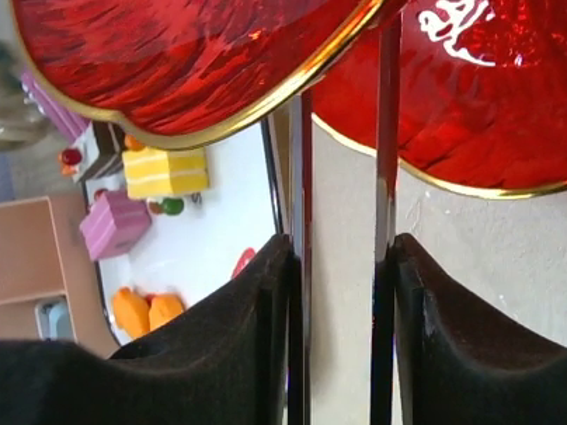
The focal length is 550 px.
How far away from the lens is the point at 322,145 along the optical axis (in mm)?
281

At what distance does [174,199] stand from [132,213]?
7.5cm

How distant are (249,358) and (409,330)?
0.033 metres

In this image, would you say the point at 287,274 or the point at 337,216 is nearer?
the point at 287,274

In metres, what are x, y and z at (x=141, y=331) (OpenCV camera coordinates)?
(-0.109, 0.092, 0.448)

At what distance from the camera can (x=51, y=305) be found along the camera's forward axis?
534 millimetres

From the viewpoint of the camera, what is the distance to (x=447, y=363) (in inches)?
2.57

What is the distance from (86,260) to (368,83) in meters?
0.357

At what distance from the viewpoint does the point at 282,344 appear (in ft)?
0.358

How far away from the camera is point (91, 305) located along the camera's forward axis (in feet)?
1.647

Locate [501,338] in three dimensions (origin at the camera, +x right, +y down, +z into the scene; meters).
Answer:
(0.031, 0.018, 0.077)

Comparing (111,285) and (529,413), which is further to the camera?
(111,285)

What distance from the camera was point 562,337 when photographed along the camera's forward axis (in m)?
0.198

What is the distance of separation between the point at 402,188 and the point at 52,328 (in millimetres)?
378

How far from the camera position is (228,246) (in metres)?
0.357

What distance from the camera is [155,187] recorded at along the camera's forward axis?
36.1 centimetres

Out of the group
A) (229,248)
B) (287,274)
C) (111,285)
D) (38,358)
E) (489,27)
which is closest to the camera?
(38,358)

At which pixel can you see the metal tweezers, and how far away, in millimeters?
(385, 124), 126 millimeters
